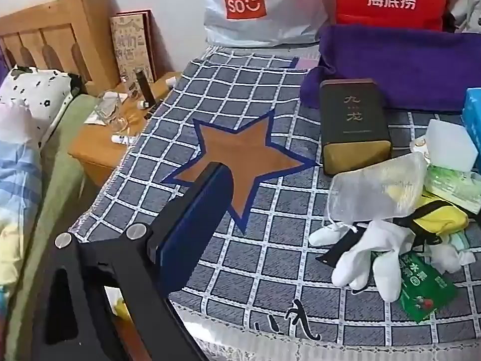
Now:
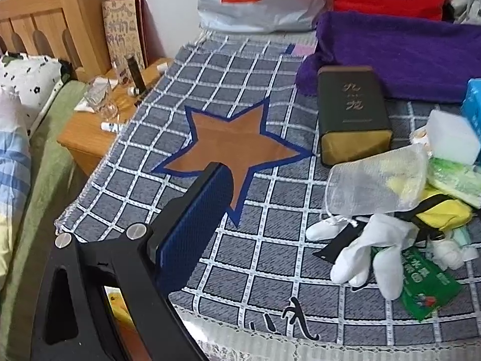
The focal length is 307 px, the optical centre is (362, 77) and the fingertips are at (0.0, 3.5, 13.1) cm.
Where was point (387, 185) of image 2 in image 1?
[386, 192]
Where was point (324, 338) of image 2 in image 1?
[325, 338]
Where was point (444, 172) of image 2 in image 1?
[442, 179]
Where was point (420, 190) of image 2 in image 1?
[417, 197]
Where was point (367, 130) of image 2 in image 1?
[366, 140]
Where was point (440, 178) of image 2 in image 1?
[438, 185]
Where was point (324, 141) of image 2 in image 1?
[326, 151]
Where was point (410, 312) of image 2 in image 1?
[408, 314]
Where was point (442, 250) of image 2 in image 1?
[440, 254]
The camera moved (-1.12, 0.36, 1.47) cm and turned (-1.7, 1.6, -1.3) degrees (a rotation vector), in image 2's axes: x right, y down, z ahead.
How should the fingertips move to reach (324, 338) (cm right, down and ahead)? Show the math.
Same point in image 1: (325, 338)
Lens distortion: too large to triangulate
Depth by eye ≈ 18.7 cm
Right of the camera ≈ -3.2 cm
Down from the camera ≈ 22.0 cm
From the fingertips = (right, down, depth) - fingertips = (-3.2, 22.0, 18.7) - (0.0, 3.5, 13.1) = (-3.2, 18.5, 5.6) cm
Between the fingers? no
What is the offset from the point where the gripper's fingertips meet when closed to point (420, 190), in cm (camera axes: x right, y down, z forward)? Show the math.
Same point in image 1: (417, 197)
Lens distortion: small
With the camera's turn undone = (417, 197) rotated by (1.7, -1.6, 1.3) degrees = (405, 187)
Shift in x = 405 - 420 = -15 px
Pixels from centre = 405 - 362 = 43 px
Depth = (focal length · move right - pixels from centre · move ahead) / shift = (307 · (-1.12) - 43 · 1.47) / (-15) = (-343.84 - 63.21) / (-15) = -407.05 / (-15) = 27.1 cm
Right of the camera ≈ 5.5 cm
Down from the camera ≈ 10.6 cm
From the fingertips = (right, down, depth) - fingertips = (5.5, 10.6, 27.1) - (0.0, 3.5, 13.1) = (5.5, 7.1, 14.0) cm
Between the fingers? no
